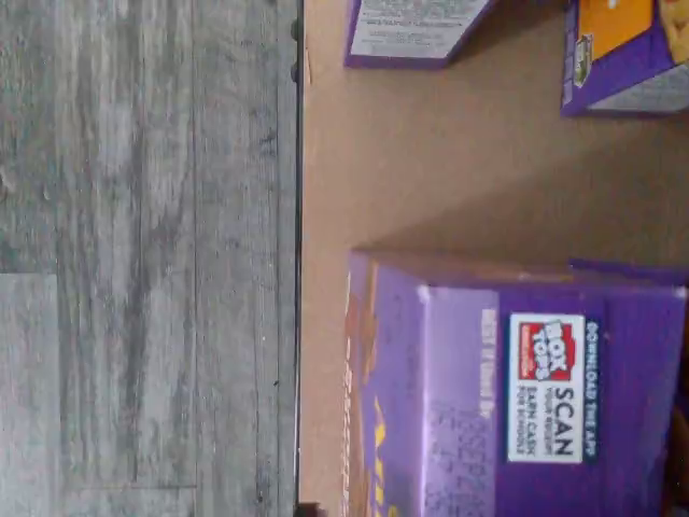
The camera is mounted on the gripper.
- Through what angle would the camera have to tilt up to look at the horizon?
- 87 deg.
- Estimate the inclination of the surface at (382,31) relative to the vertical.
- 0 deg.
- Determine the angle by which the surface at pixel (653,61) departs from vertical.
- 1 deg.
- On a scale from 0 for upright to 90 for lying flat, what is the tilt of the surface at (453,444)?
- 79 deg.
